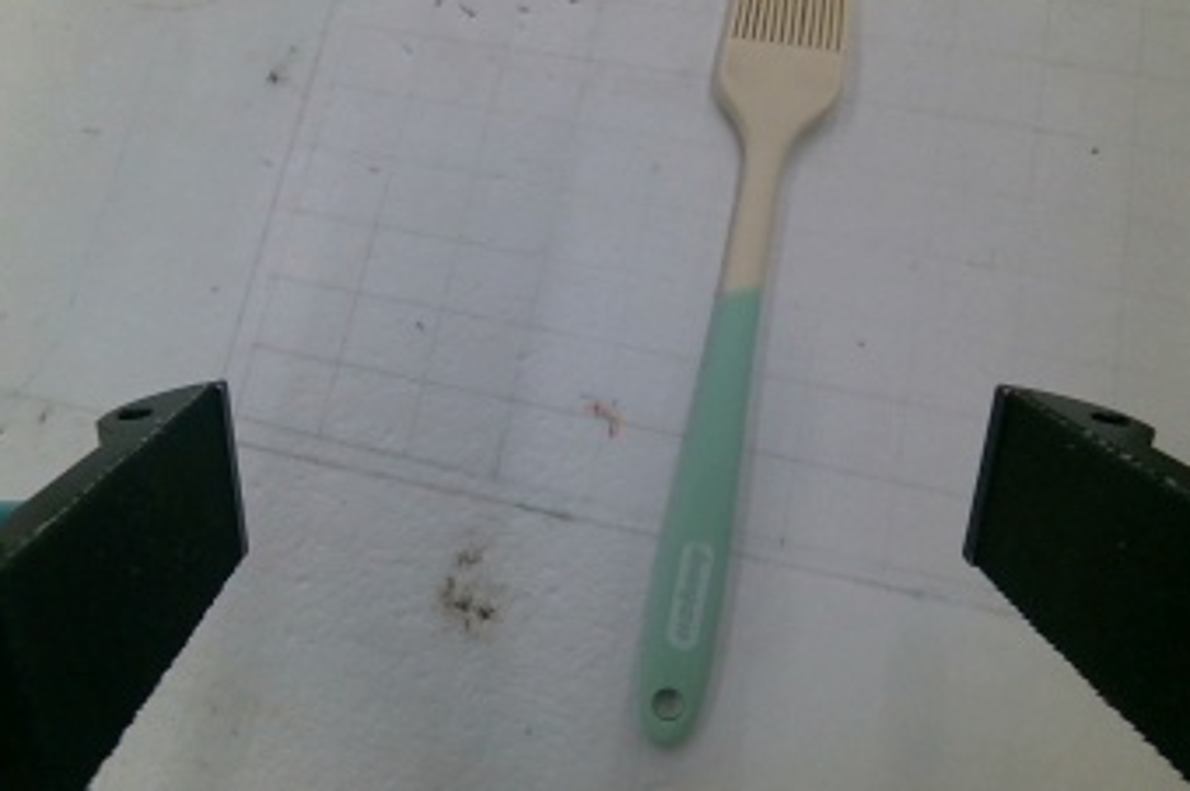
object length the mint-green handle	110 millimetres
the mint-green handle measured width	16 millimetres
